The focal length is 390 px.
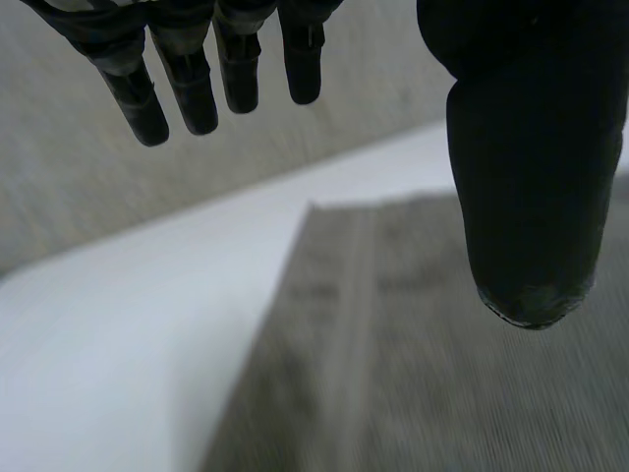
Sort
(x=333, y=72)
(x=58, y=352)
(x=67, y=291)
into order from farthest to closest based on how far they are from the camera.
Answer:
(x=333, y=72), (x=67, y=291), (x=58, y=352)

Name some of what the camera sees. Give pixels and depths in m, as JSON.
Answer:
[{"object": "towel", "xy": [423, 364], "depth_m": 0.296}]

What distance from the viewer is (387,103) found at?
2.420 feet

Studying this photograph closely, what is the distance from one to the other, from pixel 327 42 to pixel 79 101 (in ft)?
1.312

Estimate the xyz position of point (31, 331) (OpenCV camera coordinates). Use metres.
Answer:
(-0.330, 0.108, 0.445)

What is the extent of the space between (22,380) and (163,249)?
232mm

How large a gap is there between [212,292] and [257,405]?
173mm

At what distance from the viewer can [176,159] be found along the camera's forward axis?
63.8 centimetres

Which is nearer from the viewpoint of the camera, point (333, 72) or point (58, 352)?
point (58, 352)

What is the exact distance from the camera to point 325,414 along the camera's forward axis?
0.909ft

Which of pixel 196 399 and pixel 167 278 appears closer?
pixel 196 399

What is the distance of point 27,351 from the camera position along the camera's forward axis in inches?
16.32

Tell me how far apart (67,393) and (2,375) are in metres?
0.105

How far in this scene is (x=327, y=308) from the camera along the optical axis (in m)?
0.374

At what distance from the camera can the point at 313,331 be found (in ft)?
1.148

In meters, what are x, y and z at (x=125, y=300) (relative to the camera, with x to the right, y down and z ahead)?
(-0.228, 0.073, 0.459)

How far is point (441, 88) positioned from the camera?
2.515 ft

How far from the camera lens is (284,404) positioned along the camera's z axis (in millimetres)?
290
